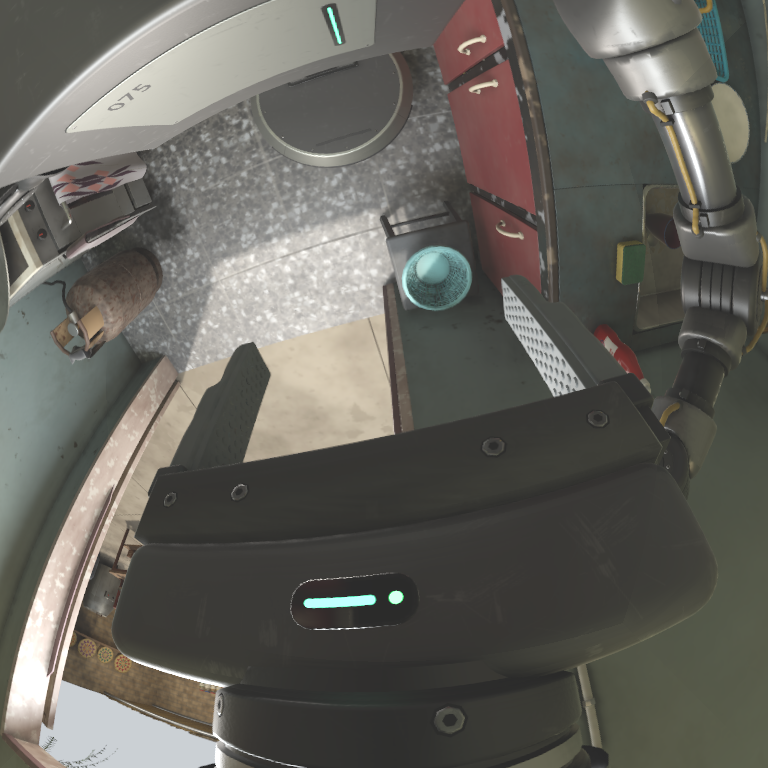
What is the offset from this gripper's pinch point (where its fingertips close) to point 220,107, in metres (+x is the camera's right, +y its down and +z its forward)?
(-0.175, -0.275, 0.121)

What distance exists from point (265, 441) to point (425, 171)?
5.900 feet

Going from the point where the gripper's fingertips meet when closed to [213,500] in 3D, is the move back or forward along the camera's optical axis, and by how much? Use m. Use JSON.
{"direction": "back", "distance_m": 0.085}

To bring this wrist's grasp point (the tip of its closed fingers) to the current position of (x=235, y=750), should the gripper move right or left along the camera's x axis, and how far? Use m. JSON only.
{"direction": "left", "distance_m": 0.018}

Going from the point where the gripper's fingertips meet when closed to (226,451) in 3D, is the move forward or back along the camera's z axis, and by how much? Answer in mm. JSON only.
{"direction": "back", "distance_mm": 39}

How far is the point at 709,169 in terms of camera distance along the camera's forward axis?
0.162m

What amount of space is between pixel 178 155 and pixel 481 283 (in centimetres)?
140.6

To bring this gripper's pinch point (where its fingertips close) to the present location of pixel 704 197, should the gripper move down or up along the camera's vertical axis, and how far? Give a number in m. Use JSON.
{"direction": "up", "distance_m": 0.137}

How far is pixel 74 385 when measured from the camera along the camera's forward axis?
1228 mm

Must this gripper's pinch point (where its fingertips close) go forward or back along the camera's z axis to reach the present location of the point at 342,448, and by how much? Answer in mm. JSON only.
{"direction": "back", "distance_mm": 82}

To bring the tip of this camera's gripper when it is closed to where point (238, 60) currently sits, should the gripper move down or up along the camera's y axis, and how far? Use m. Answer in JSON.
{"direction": "up", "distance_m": 0.211}

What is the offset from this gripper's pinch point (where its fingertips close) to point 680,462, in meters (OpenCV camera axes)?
(0.257, 0.092, 0.073)

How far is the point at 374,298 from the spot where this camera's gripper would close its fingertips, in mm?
1494

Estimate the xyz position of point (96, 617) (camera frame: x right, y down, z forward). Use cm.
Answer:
(-476.2, 386.8, 353.9)

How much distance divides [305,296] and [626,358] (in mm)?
1334

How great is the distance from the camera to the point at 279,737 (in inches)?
0.94

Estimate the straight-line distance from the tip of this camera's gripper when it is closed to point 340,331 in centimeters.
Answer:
158.1

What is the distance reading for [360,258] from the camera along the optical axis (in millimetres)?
1474

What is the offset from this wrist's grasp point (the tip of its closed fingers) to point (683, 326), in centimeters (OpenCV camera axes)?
(31.4, -3.5, 12.1)

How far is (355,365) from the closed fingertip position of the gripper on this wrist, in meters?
1.687
